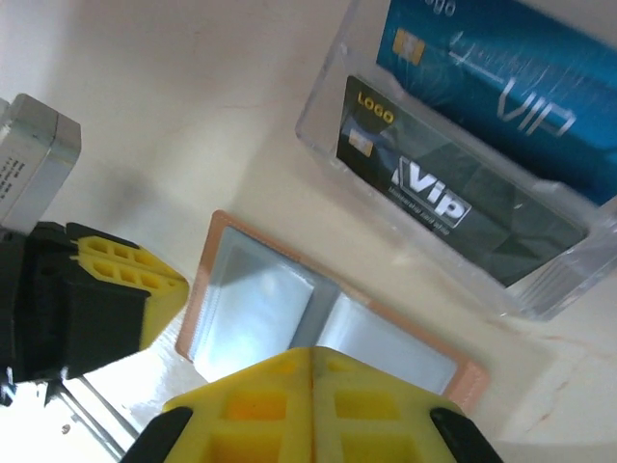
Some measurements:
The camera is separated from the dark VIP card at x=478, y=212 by 12.7 centimeters.
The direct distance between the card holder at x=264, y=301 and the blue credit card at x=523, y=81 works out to 15.0 centimeters.
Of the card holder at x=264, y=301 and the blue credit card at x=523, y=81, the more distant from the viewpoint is the card holder.
